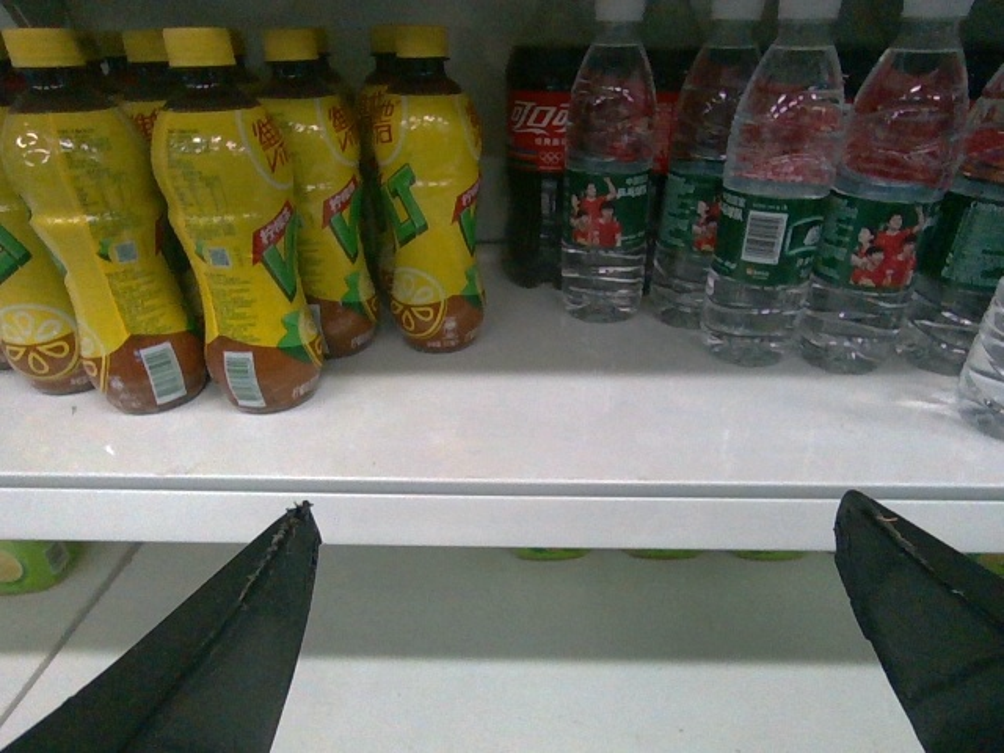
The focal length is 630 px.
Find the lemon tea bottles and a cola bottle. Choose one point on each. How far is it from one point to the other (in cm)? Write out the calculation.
Lemon tea bottles: pixel (237, 237), depth ≈ 32.5 cm
Cola bottle: pixel (538, 156), depth ≈ 49.0 cm
Difference across the image ≈ 19.2 cm
Depth difference = 49.0 − 32.5 = 16.5 cm
Distance = √(difference across the image² + depth difference²) = √(19.2² + 16.5²) = 25.3 cm
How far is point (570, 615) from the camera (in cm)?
56.5
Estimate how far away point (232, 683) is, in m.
0.073
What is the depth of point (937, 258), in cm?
39.6
